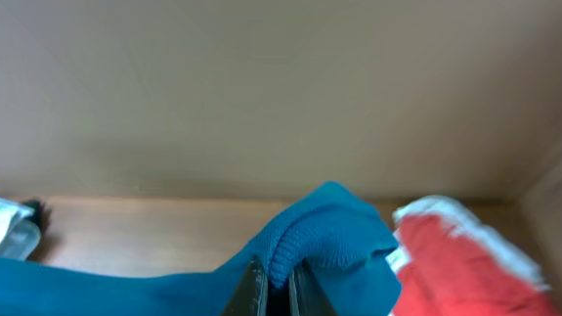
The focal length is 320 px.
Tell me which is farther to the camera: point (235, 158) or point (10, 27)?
point (235, 158)

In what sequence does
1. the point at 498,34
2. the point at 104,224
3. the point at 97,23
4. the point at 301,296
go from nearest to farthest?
the point at 301,296
the point at 498,34
the point at 97,23
the point at 104,224

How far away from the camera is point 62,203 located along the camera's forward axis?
822 millimetres

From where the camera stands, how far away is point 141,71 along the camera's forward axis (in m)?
0.52

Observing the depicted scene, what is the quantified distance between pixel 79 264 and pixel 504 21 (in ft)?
2.94

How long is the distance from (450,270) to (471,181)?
209 millimetres

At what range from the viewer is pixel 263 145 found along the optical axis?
2.087ft

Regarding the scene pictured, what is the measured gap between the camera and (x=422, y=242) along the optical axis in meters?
0.64

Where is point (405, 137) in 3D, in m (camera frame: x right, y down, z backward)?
(0.234, -0.039, -0.595)

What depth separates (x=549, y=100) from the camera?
1.660 feet

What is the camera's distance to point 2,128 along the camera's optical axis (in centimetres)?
65.0

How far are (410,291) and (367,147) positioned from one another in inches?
10.97

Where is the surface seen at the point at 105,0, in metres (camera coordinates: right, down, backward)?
(-0.241, -0.216, -0.428)

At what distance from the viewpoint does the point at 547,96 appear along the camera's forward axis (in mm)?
501

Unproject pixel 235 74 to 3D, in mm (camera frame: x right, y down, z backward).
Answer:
(-74, -134, -509)

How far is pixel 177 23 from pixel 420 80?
377 millimetres

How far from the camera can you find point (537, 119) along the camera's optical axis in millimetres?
541

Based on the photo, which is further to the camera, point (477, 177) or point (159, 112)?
point (477, 177)

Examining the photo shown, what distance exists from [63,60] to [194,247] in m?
0.44

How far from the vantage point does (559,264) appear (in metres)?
0.62

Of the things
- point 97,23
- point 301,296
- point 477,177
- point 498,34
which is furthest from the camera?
point 477,177

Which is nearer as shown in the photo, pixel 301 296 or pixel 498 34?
pixel 301 296

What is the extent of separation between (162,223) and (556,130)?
826 millimetres
